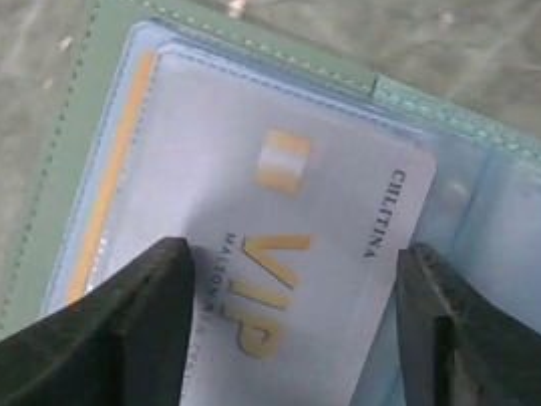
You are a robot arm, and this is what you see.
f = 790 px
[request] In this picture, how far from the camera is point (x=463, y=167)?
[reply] About 15.0 cm
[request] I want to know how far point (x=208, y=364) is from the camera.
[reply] About 16.8 cm
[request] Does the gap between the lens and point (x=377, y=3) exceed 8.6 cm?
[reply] Yes
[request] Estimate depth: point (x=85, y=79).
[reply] About 16.3 cm
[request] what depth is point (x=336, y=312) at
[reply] About 15.9 cm
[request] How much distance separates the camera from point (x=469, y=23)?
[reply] About 14.6 cm
